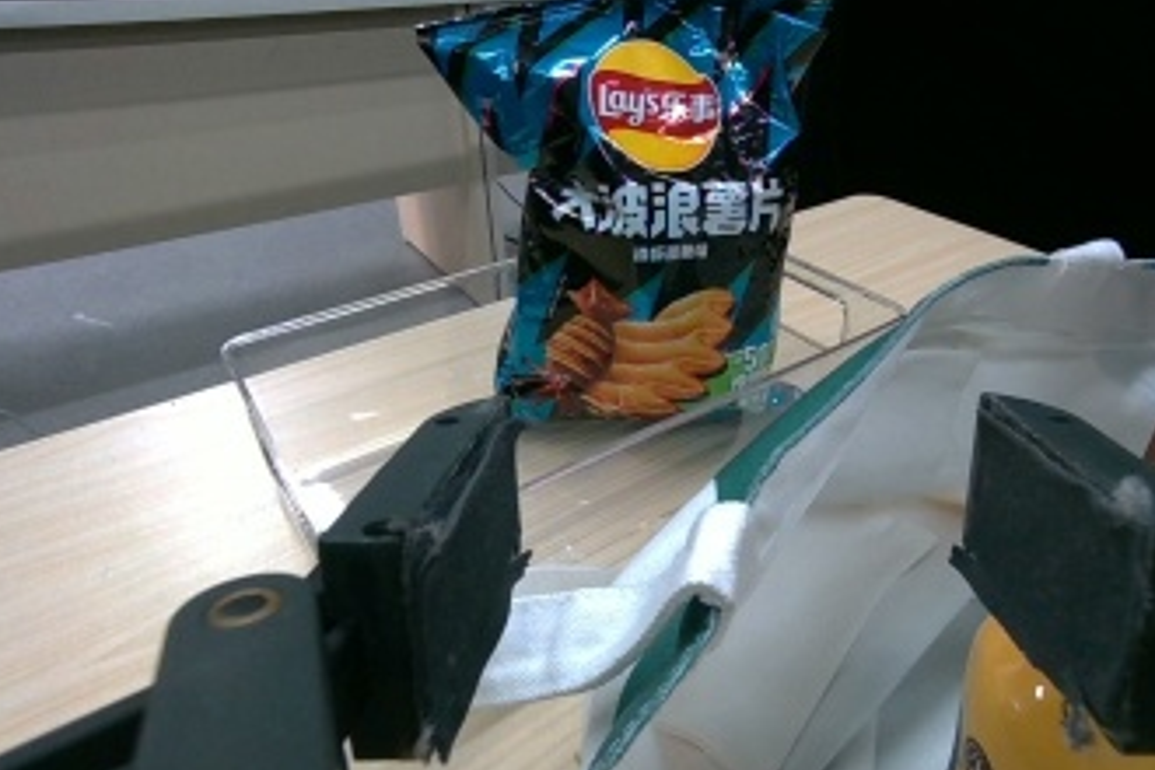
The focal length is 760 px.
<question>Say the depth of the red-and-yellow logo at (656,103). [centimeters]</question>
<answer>Depth: 31.1 cm.</answer>
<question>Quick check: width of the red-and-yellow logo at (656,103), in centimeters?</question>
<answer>5.7 cm, roughly.</answer>
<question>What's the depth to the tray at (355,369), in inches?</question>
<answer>Maybe 16.9 in.</answer>
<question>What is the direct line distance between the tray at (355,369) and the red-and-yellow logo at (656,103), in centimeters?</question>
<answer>Best guess: 23.6 cm.</answer>
